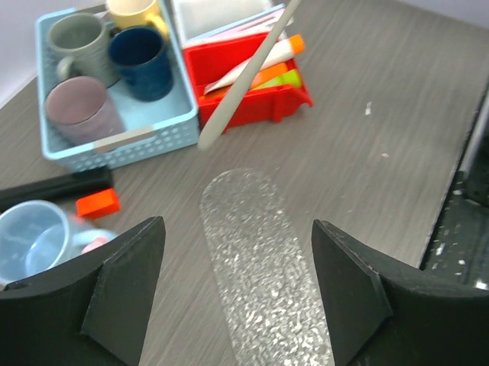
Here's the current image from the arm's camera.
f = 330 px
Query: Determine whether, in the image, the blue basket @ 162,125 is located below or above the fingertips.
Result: Above.
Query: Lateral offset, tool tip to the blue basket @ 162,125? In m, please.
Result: 0.101 m left.
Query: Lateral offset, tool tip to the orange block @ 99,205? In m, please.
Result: 0.193 m left.
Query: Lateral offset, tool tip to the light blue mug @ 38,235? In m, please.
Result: 0.255 m left.
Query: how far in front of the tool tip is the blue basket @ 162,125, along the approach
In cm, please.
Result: About 25.9 cm.
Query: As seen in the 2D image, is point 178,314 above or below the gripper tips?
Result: Below.
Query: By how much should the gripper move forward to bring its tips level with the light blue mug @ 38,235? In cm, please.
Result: About 13.6 cm.
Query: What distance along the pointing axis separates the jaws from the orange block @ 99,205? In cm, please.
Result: About 18.8 cm.
